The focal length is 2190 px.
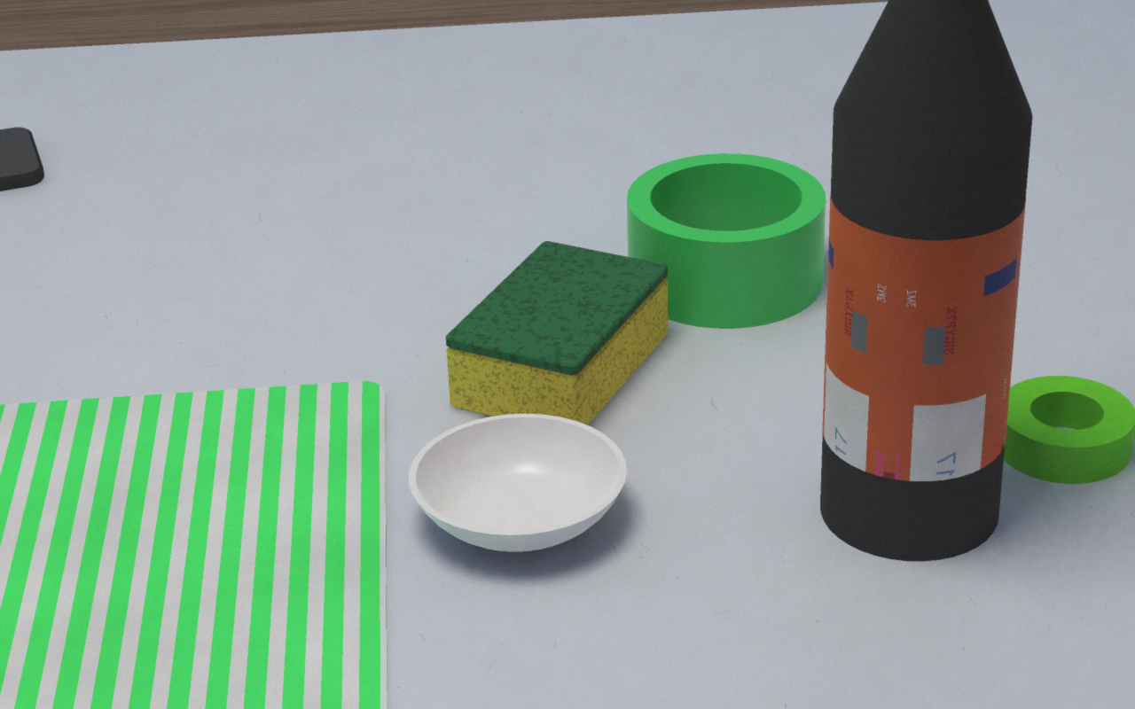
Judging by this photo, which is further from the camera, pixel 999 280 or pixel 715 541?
pixel 715 541

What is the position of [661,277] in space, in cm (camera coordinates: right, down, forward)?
(4.5, -3.7, 105.1)

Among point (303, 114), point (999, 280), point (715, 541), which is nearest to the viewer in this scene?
point (999, 280)

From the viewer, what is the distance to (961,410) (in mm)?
874

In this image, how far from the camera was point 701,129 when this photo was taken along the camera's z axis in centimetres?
128.0

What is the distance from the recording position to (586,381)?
992mm

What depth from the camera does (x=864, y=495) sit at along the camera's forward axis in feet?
2.959

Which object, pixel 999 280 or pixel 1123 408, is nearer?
pixel 999 280

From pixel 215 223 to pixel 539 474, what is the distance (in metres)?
0.318

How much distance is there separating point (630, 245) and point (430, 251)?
0.392 ft

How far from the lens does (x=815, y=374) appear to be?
1.040 meters

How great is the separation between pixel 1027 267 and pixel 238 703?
49.3cm

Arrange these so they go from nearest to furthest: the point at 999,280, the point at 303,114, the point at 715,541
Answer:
the point at 999,280 < the point at 715,541 < the point at 303,114

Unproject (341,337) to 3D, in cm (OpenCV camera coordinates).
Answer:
(-11.2, -0.9, 108.4)

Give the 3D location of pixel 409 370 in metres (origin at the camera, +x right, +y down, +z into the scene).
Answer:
(-0.076, 0.007, 1.055)

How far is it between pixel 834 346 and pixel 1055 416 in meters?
0.157

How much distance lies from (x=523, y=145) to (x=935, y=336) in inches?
18.18

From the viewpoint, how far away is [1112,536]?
920mm

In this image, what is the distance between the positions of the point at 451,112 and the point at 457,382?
338 millimetres

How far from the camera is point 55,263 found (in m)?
1.161

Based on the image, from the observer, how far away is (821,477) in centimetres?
93.4

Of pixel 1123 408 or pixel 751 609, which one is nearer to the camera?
pixel 751 609

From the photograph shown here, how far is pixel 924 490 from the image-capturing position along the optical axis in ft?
2.923
